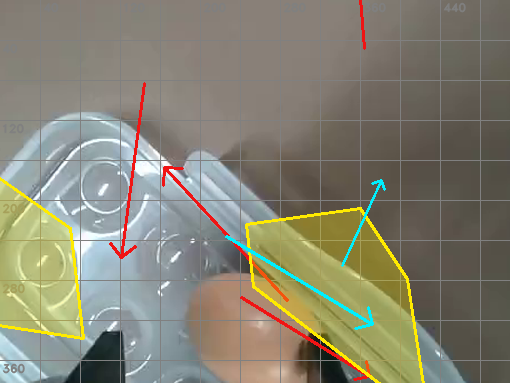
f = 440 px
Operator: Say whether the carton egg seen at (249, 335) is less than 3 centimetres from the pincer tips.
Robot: yes
